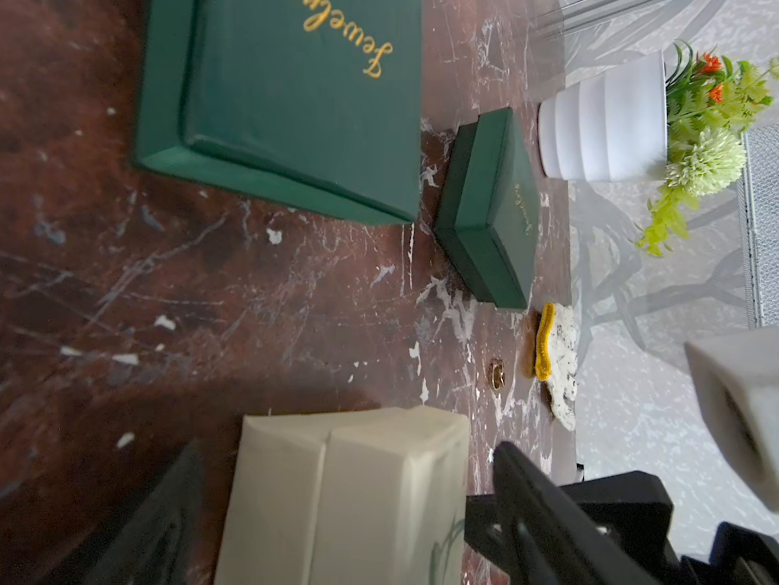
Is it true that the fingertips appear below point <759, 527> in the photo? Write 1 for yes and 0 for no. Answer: 0
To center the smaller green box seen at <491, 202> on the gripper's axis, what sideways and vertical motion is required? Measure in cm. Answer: 8 cm right and 2 cm up
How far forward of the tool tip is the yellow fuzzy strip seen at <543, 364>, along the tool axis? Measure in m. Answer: 0.24 m
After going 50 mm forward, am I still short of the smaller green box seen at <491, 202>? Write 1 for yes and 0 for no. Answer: 1
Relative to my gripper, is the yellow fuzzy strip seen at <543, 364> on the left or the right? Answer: Right
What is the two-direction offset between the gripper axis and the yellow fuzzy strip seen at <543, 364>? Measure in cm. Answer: 21 cm right and 19 cm down
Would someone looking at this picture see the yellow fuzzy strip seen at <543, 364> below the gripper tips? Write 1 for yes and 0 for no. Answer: 0
